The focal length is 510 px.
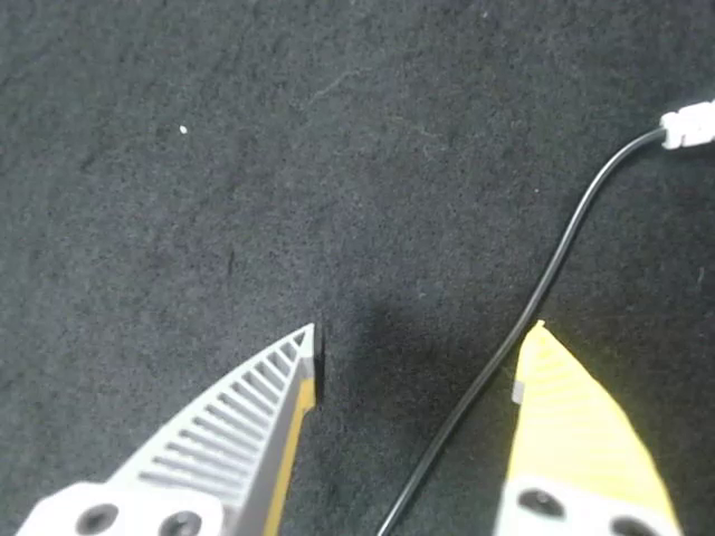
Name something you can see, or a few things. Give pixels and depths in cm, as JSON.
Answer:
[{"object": "plug lead", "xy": [536, 303], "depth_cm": 13.6}]

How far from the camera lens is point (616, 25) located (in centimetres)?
13.4

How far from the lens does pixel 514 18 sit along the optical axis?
0.137 metres

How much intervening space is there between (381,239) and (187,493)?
85 millimetres

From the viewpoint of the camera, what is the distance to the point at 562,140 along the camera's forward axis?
136mm

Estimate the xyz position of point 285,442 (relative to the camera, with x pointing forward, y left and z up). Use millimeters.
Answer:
(94, 11, -33)

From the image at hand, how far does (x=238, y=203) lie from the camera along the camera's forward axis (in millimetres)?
146

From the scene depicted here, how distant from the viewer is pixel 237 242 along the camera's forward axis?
14.6 centimetres

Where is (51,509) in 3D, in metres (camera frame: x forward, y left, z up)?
(0.068, 0.039, -0.033)

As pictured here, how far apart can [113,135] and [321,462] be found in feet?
0.367

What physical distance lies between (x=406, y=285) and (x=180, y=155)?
7.5 cm

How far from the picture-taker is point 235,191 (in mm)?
146

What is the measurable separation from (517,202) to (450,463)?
73 mm

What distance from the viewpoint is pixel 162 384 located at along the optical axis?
149 millimetres

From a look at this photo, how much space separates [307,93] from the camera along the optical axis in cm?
14.3
